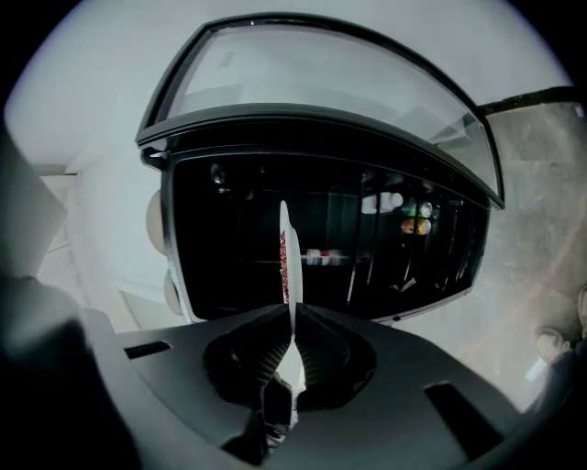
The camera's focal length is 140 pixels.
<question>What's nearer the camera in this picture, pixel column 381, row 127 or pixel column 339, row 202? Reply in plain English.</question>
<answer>Pixel column 381, row 127 is closer.</answer>
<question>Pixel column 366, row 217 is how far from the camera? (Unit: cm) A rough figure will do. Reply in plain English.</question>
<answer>Maybe 52 cm.</answer>
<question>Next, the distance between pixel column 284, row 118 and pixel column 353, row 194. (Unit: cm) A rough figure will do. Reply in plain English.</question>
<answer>roughly 45 cm</answer>
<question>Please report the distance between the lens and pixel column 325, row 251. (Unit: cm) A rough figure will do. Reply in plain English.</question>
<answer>It's roughly 51 cm from the lens.</answer>
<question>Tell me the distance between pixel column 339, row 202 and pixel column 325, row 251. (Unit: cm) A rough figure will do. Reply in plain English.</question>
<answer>They're about 20 cm apart.</answer>
